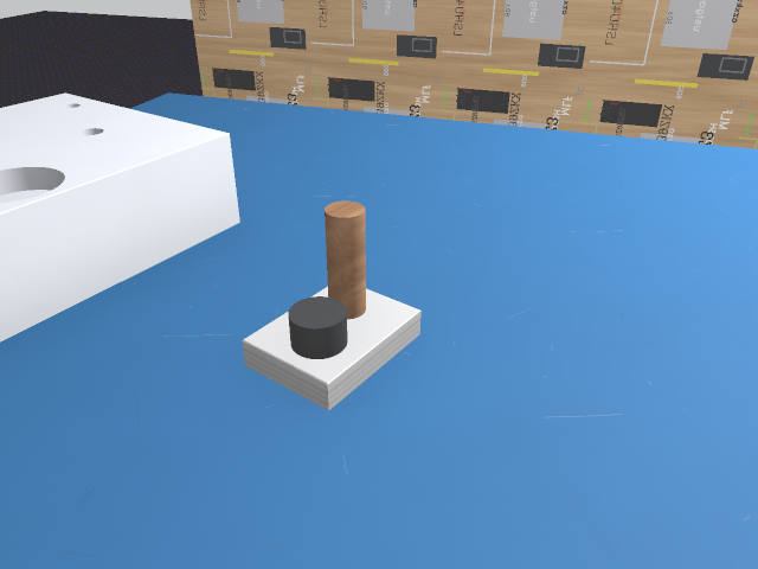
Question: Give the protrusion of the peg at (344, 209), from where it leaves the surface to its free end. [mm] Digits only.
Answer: 57

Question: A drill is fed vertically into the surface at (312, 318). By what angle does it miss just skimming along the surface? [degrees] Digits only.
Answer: 90

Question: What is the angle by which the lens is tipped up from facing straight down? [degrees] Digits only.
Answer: 59

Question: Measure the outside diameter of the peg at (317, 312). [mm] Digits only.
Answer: 27

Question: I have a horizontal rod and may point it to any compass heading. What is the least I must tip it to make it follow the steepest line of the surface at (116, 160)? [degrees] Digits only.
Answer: 0

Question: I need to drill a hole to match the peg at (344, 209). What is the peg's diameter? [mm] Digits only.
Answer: 19

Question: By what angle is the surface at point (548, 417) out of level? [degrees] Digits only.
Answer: 0

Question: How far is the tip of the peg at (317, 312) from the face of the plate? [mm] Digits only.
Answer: 17

